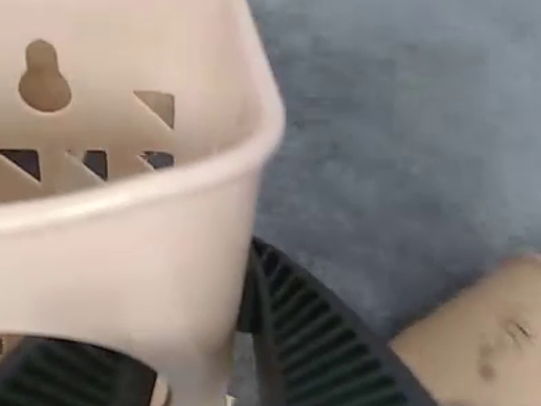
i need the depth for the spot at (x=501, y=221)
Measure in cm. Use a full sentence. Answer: Along the camera's viewing axis, the spot at (x=501, y=221) is 31.1 centimetres out.
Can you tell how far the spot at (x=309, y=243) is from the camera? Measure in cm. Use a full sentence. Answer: The z-distance from the camera to the spot at (x=309, y=243) is 28.0 centimetres.
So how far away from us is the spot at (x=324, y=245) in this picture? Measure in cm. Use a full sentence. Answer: Relative to the camera, the spot at (x=324, y=245) sits at a depth of 28.2 centimetres.
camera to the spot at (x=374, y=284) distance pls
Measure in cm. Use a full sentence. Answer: The distance between the lens and the spot at (x=374, y=284) is 29.1 centimetres.
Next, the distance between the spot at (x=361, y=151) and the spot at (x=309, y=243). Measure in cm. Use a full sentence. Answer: The segment joining the spot at (x=361, y=151) and the spot at (x=309, y=243) has a length of 4.8 centimetres.
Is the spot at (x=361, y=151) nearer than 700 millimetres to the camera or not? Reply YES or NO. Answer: YES
